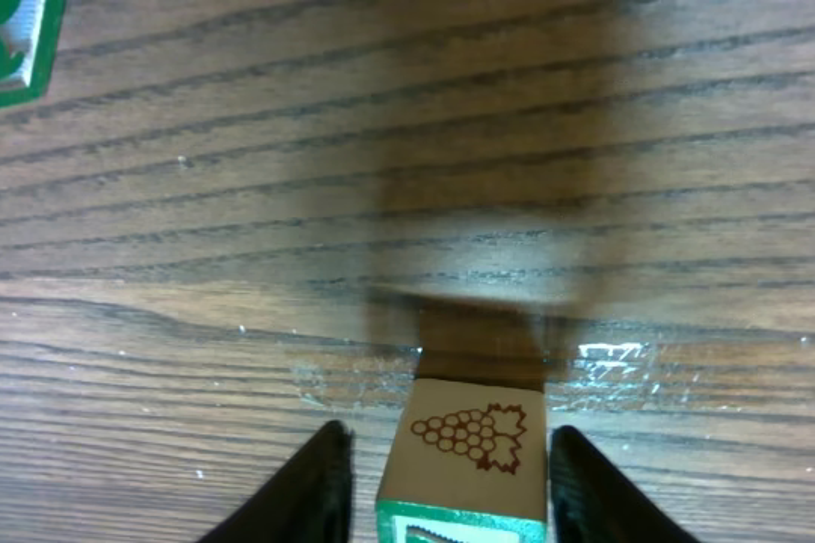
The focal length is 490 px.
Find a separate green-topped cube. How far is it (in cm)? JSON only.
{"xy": [462, 483], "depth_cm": 8.5}
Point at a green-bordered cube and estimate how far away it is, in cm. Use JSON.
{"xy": [12, 38], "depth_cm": 7.6}
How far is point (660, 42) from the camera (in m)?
0.072
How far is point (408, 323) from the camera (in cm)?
10.3
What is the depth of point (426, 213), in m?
0.090
